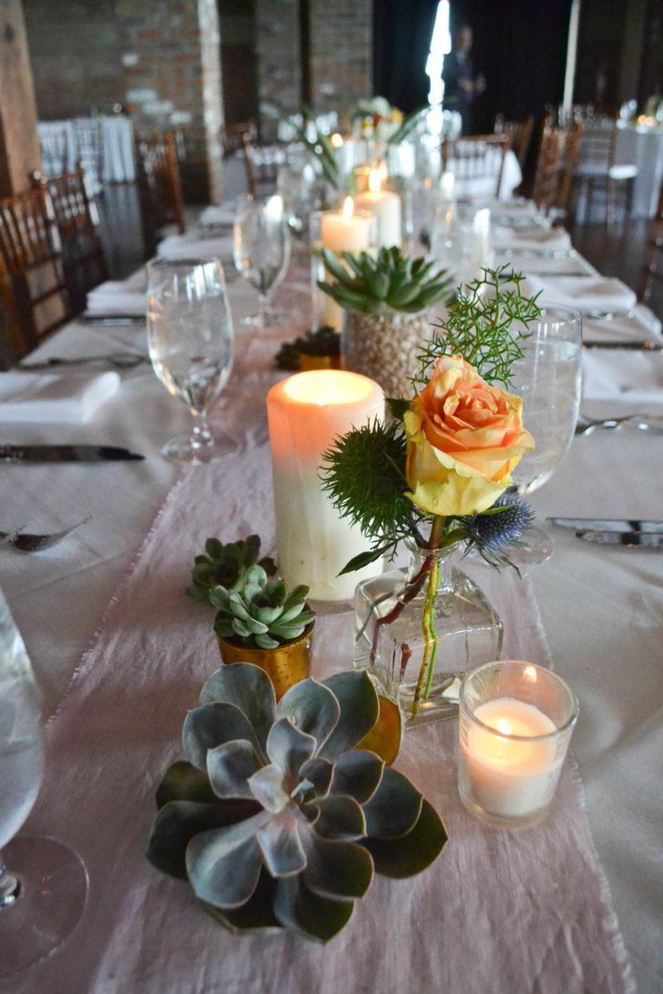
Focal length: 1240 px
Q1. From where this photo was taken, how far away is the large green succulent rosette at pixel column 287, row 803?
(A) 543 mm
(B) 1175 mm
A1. A

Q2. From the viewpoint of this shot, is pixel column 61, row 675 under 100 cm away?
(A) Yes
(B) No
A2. A

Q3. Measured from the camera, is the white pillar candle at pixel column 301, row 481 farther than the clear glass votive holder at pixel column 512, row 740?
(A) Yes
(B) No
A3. A

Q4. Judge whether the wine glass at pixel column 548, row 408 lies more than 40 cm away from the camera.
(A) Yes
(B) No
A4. A

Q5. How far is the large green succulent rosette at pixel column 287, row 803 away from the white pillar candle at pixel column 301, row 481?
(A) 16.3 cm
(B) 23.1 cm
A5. B

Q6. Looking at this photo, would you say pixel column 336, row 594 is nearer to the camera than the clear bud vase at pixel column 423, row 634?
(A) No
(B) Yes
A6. A

